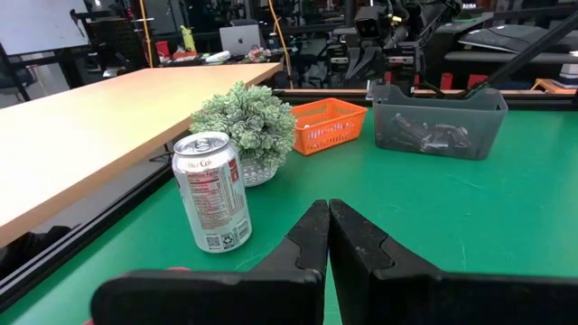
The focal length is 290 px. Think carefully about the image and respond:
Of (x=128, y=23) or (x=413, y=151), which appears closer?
(x=413, y=151)

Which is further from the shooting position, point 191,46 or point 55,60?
point 55,60

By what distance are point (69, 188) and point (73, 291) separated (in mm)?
216

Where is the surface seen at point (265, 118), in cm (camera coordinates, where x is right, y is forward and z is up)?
(-3.4, 37.1, 5.9)

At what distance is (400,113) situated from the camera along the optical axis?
0.47 m

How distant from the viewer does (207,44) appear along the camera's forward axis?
285.0 cm

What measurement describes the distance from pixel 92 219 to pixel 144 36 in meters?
2.18

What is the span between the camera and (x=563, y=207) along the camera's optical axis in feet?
1.13

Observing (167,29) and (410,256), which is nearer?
(410,256)

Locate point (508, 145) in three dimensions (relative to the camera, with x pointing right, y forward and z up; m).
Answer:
(0.367, 0.491, 0.033)

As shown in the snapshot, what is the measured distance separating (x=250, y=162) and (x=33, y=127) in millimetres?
703

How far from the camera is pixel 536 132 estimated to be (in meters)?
0.53

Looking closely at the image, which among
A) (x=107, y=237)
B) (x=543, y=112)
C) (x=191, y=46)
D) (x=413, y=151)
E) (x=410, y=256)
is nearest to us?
(x=410, y=256)

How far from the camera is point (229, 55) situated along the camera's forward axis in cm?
219.9

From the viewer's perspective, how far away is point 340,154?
1.669 ft

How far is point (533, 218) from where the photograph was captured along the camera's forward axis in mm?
332

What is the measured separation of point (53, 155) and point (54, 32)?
319.0 centimetres

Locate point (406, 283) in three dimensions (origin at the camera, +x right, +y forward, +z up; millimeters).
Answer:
(19, 49, -20)

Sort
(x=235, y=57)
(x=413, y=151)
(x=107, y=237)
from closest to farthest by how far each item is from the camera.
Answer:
(x=107, y=237) → (x=413, y=151) → (x=235, y=57)

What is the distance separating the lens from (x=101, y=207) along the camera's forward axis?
1.482 ft

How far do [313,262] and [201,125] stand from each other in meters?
0.37

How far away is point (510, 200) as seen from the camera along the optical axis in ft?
1.19

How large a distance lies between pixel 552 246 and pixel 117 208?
0.51m
